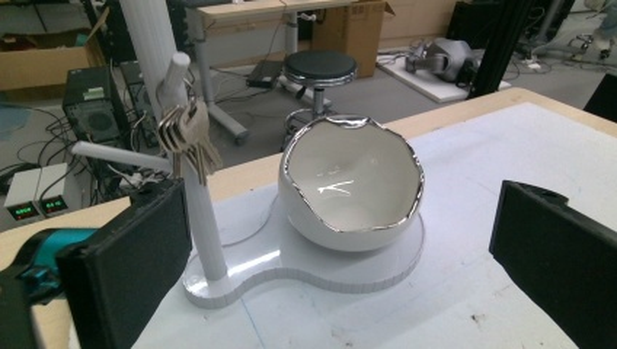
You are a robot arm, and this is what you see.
Give me the range from the camera to the white egg-shaped bowl at pixel <349, 189>. Round it. Tell me briefly.
Looks like 14 inches.
With the gripper opened to 8 inches, will the white egg-shaped bowl at pixel <349, 189> fit between the fingers? Reply YES or NO.
YES
Work out how far the tall post at pixel <202, 218> is from the white egg-shaped bowl at pixel <349, 189>. Round it. Tell me briefly.
Somewhere around 7 inches.
